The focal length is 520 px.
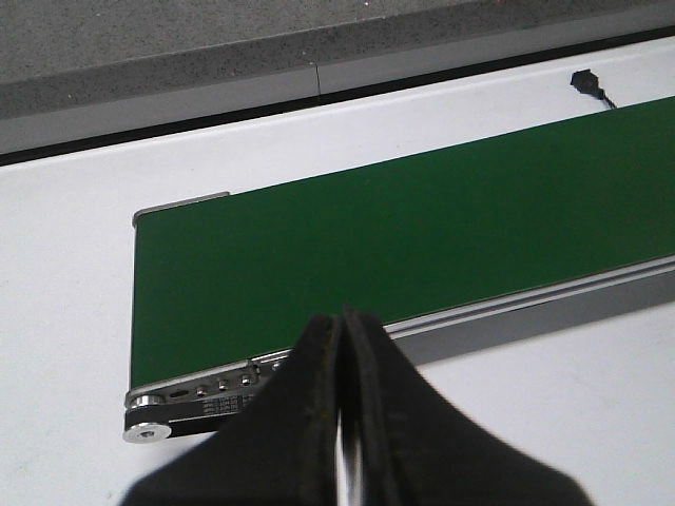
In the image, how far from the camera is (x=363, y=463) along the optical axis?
7.6cm

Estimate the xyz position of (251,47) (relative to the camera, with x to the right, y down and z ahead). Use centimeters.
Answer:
(-8.8, -18.6, 52.9)

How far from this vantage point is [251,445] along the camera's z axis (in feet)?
0.209

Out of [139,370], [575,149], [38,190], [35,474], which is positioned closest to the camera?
[139,370]

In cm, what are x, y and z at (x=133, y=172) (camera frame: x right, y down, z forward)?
(-21.7, -6.3, 55.3)

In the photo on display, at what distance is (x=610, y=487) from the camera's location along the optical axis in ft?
1.090

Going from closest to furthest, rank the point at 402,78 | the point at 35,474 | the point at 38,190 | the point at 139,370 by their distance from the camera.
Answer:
the point at 139,370
the point at 35,474
the point at 38,190
the point at 402,78

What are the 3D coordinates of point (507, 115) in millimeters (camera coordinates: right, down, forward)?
(184, -126, 566)

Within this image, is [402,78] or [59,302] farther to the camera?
[402,78]

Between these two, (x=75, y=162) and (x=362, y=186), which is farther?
(x=75, y=162)

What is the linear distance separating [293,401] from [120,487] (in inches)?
13.60

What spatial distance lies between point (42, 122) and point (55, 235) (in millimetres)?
135

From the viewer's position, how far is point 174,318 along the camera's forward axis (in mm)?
355

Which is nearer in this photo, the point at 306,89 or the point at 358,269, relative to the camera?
the point at 358,269

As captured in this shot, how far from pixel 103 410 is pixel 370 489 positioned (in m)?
0.386

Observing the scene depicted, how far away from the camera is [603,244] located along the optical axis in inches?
14.32

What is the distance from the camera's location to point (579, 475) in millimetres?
338

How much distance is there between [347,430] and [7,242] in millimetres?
508

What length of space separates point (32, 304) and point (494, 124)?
1.568 ft

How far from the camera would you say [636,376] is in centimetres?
37.5

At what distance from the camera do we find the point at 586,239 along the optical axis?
1.206ft

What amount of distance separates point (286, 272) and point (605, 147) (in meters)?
0.278

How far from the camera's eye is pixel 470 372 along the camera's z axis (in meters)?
0.387
